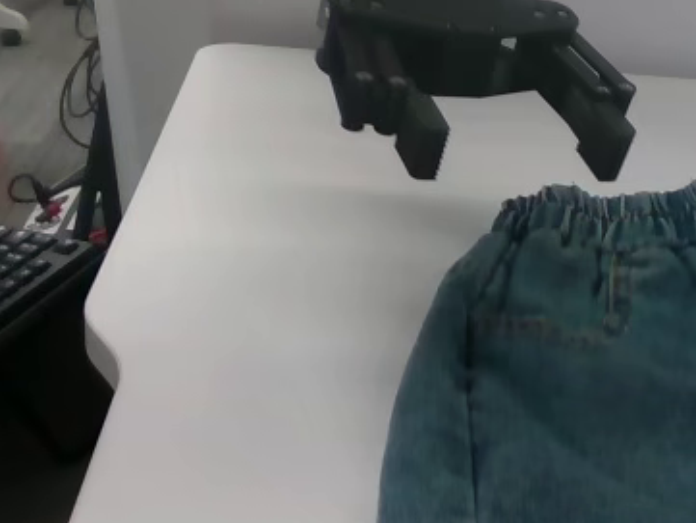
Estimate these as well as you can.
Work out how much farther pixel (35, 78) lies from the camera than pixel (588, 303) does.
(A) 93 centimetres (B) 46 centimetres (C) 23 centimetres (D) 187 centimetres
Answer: D
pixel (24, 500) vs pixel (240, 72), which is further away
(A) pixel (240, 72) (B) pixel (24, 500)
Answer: A
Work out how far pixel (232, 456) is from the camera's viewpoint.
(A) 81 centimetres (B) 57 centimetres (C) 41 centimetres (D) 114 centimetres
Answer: C
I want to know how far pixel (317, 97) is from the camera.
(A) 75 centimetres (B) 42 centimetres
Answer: A
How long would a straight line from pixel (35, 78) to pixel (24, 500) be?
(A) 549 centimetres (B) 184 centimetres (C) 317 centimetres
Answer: B
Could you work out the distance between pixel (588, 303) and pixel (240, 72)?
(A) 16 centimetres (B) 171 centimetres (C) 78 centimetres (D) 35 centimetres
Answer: D
